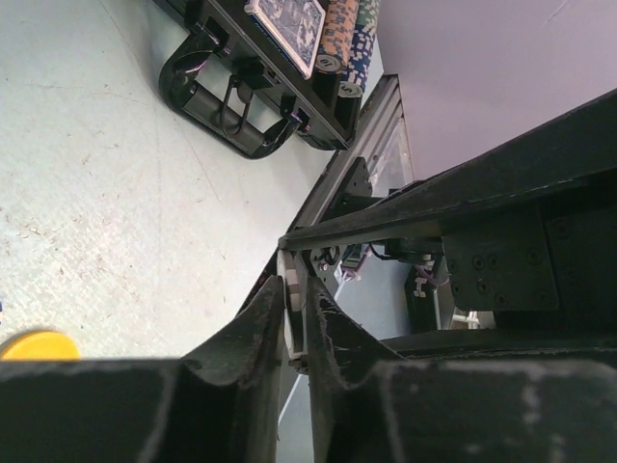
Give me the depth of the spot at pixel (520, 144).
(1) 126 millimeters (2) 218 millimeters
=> 1
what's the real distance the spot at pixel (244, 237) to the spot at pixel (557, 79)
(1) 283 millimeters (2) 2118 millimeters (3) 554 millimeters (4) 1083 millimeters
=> 3
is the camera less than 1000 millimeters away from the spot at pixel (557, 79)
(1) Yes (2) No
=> 1
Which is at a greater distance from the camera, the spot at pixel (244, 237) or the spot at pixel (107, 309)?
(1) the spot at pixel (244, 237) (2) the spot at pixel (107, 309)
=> 1
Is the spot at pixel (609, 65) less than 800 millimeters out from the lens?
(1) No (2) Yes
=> 2
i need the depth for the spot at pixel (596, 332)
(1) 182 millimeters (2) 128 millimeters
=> 2
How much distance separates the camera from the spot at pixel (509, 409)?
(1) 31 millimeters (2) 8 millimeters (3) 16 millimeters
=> 1
